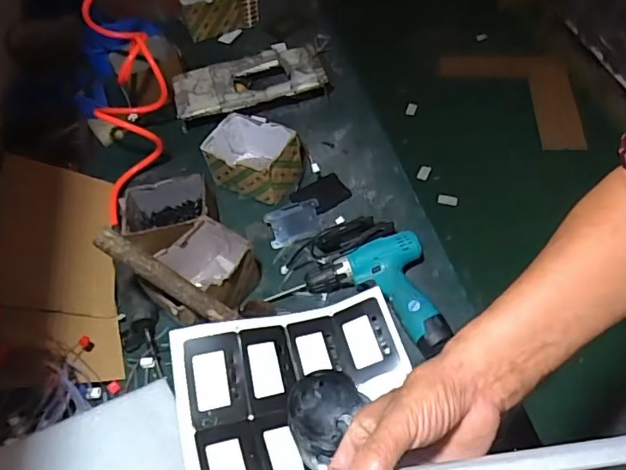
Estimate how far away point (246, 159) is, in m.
0.90
